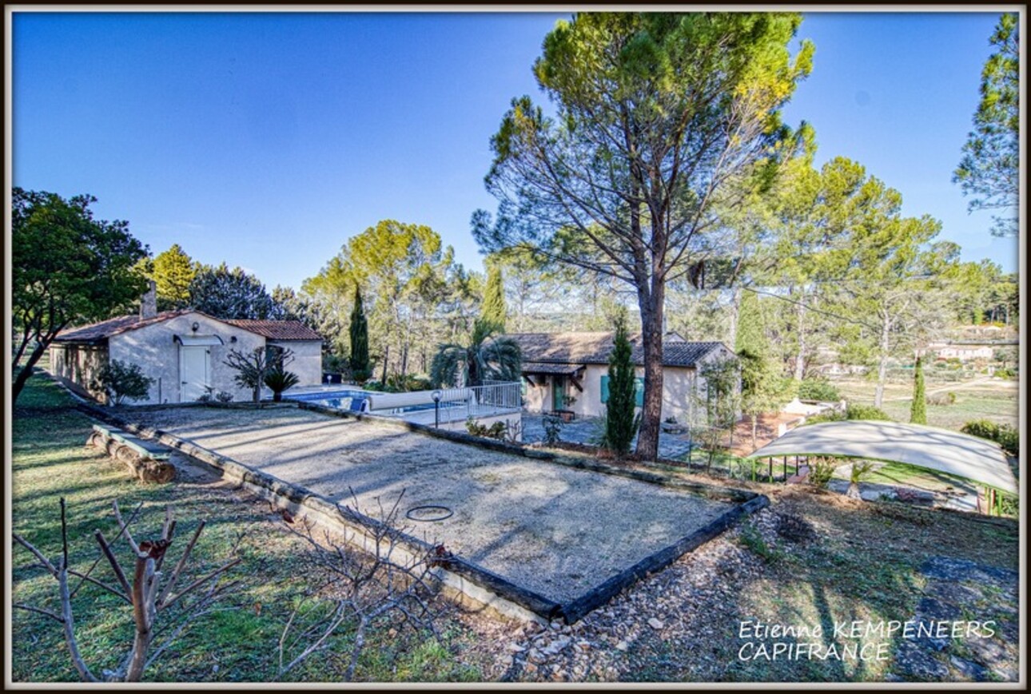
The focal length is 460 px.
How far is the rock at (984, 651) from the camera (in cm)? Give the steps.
Opposite edges: (967, 638), (1006, 660)
Physical size ~ 29.8 cm
Apparent size = sqrt((1006 - 967)**2 + (660 - 638)**2) = 45 px
Depth = focal length * physical size / apparent size = 460 * 29.8 / 45 = 304.6 cm
